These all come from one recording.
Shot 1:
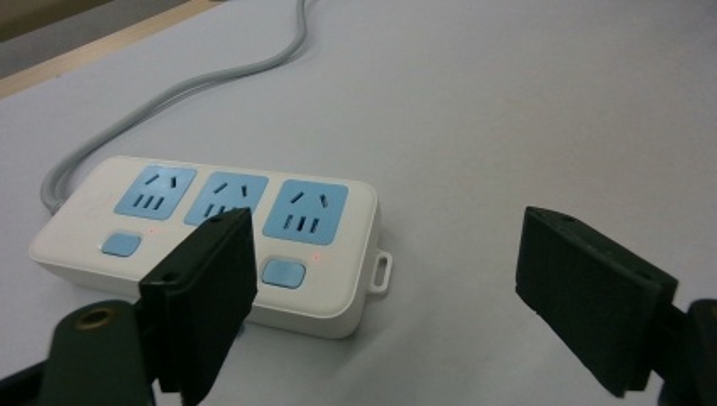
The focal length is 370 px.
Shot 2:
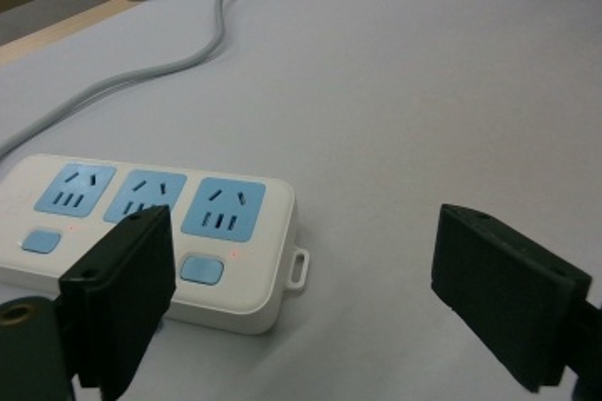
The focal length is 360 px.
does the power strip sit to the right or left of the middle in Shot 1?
left
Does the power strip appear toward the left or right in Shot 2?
left
